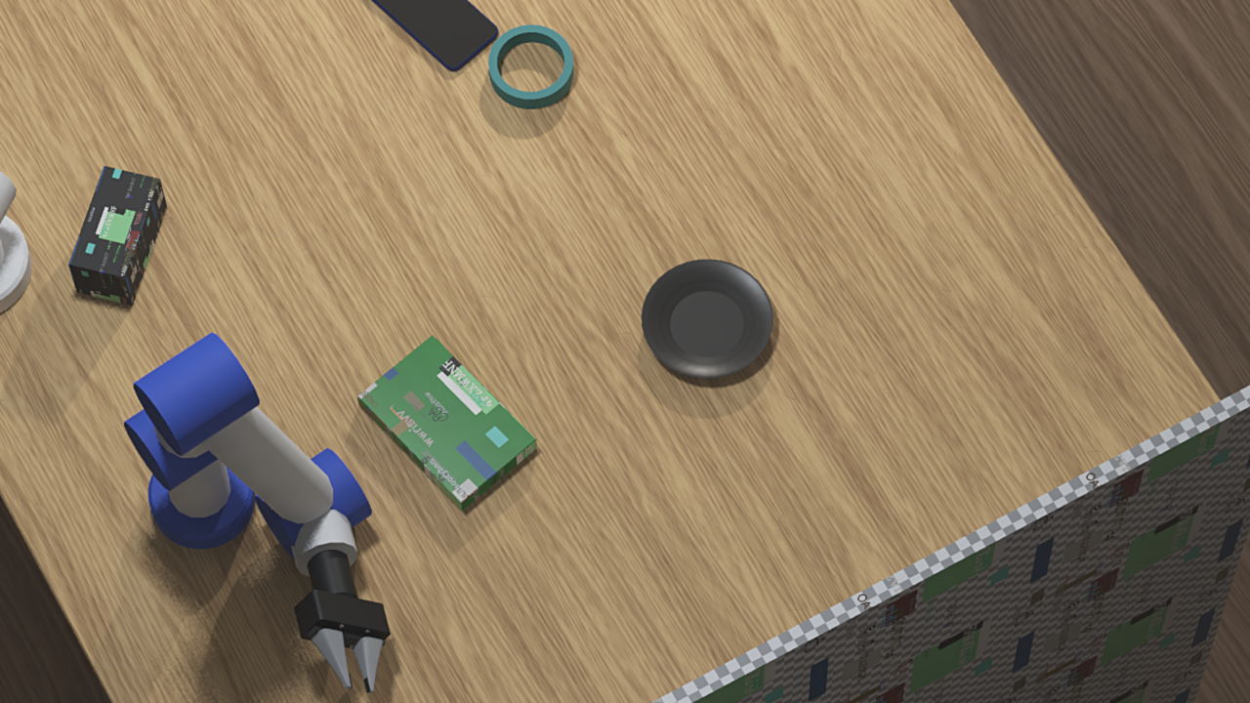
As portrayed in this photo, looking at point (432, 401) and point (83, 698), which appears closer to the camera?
point (432, 401)

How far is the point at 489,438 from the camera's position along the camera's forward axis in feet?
14.652

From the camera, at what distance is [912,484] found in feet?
14.640

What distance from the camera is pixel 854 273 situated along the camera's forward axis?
456.9 centimetres

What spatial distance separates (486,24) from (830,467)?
2.164 ft

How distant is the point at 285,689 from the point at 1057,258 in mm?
969

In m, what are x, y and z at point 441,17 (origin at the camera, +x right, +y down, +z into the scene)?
(-0.207, -0.378, 4.702)

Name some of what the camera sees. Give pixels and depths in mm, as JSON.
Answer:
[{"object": "plate", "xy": [707, 318], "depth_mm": 4544}]

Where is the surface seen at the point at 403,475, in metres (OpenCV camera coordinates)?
(-0.238, 0.133, 4.476)

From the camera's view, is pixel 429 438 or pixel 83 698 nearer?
pixel 429 438

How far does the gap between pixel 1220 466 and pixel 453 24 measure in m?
1.003

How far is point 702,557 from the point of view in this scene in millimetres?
4431

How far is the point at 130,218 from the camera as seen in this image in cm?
453.2

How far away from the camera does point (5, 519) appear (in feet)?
17.803

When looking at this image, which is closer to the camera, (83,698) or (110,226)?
(110,226)

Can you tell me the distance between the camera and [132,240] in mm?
4520

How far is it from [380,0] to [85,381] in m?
0.561

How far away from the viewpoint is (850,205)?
460.4cm
